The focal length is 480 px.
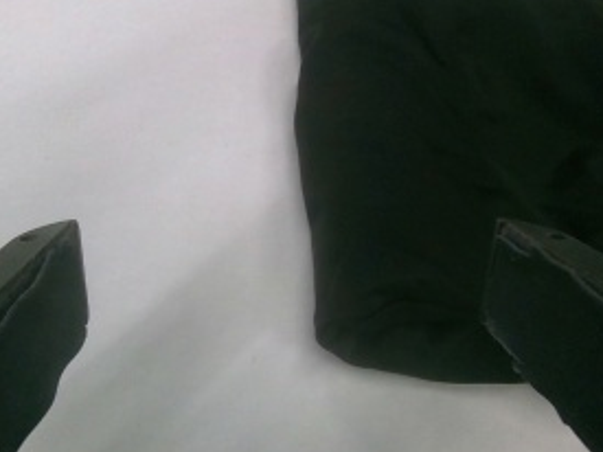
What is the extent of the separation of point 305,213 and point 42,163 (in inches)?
3.69

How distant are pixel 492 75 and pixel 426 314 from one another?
124 mm

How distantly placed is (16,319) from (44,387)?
16 mm

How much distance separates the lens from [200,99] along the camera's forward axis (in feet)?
0.599

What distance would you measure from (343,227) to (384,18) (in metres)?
0.107

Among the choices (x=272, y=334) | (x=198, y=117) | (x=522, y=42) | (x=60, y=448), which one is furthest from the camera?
(x=522, y=42)

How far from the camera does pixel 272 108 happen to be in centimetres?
19.0

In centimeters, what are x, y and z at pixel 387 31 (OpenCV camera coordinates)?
(3.7, -8.5, 21.1)

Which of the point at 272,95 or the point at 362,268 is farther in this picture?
the point at 272,95

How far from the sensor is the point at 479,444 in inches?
6.07

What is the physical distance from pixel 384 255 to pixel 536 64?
0.133 meters

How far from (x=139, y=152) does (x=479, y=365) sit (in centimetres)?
13.4

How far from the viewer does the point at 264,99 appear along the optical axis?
0.627ft

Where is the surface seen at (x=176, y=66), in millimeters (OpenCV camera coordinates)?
(-51, -65, 186)

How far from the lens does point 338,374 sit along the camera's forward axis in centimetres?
15.1

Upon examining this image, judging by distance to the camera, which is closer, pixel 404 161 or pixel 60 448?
pixel 60 448

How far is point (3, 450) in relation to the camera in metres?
0.061

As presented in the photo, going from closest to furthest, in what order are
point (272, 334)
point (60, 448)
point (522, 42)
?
point (60, 448) < point (272, 334) < point (522, 42)

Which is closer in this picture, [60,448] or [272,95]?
[60,448]

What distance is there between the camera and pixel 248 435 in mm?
136

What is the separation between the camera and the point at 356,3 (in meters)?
0.218

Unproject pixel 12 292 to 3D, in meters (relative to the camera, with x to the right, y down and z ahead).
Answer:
(-0.042, 0.010, 0.065)

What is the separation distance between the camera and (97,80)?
6.82 inches
